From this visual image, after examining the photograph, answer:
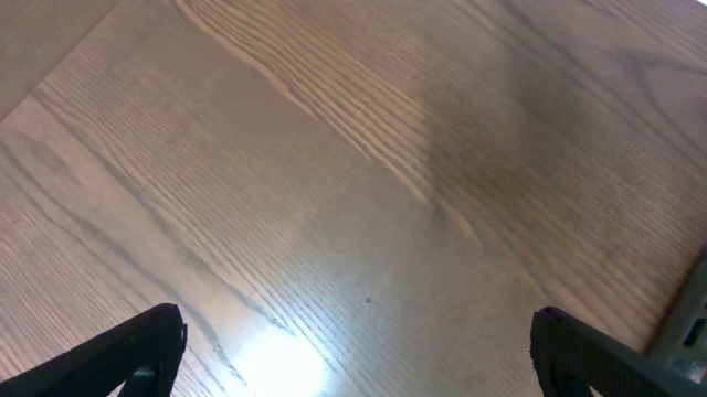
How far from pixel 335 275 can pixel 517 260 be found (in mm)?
178

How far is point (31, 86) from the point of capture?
0.428 m

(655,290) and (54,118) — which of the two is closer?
(655,290)

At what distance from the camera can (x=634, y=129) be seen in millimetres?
359

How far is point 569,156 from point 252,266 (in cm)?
34.0

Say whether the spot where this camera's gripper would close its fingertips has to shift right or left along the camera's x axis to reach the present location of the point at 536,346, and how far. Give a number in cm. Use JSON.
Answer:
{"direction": "right", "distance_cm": 4.8}

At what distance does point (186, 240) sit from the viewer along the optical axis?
37.7 centimetres

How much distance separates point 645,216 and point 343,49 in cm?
35.4

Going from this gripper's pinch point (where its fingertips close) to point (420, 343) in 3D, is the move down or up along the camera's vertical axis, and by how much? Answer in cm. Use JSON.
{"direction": "down", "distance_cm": 10.3}

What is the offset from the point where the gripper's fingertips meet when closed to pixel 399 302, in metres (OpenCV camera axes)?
(0.043, 0.067, 0.252)

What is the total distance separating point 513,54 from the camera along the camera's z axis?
1.263 feet

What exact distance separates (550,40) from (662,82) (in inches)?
4.66

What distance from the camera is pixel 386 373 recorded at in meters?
0.336

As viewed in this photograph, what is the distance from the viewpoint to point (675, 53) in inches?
14.57

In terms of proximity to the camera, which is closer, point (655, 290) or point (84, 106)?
point (655, 290)

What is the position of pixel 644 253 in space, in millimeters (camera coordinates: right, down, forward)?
(274, 51, 337)

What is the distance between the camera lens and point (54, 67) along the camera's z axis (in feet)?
1.412

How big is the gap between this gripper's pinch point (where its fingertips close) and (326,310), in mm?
268

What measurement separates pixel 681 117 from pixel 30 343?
27.82 inches

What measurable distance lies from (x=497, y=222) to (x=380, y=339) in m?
0.161

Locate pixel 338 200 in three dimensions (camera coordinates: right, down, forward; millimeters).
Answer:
(-18, 1, 371)

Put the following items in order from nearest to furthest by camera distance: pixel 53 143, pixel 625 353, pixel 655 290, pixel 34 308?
pixel 625 353 < pixel 655 290 < pixel 34 308 < pixel 53 143

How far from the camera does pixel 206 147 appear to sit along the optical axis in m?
0.394

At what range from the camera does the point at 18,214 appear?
1.307 ft

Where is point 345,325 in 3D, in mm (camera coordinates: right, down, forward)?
(-10, 123, 347)

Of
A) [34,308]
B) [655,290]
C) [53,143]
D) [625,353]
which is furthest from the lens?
[53,143]

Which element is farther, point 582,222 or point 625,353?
point 582,222
